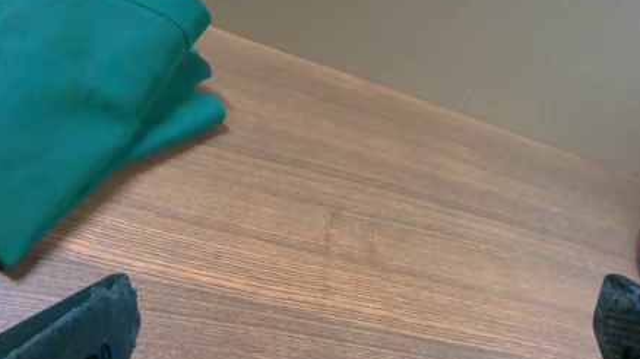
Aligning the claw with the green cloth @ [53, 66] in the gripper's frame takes 7.9 in to the left and 0.9 in down.
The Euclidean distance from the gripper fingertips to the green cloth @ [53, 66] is 11.7 in.
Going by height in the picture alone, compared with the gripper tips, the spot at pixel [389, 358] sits lower.
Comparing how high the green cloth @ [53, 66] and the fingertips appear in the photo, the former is higher.
